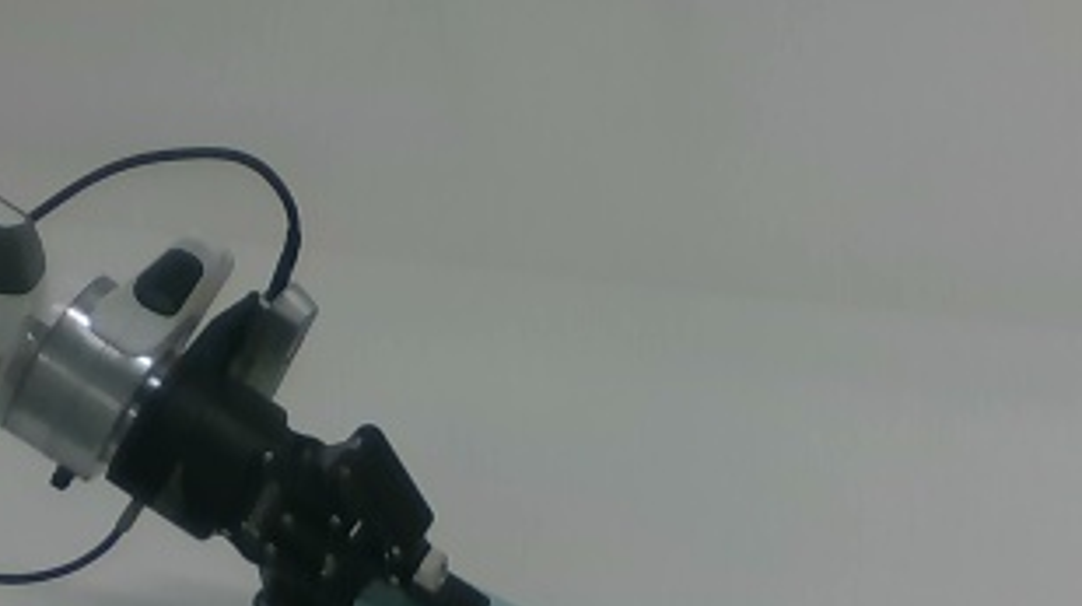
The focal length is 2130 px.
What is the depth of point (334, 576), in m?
0.986
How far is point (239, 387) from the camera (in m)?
0.983
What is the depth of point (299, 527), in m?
0.971
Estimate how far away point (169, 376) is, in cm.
97.8
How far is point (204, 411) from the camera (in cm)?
96.3
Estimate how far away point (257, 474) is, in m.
0.973
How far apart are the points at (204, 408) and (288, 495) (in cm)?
5.6
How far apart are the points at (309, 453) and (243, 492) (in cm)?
4.2
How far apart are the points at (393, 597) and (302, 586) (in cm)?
5.2
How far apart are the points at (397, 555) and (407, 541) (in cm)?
1.0
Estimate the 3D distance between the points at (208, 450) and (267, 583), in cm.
9.9
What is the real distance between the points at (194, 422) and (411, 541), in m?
0.112
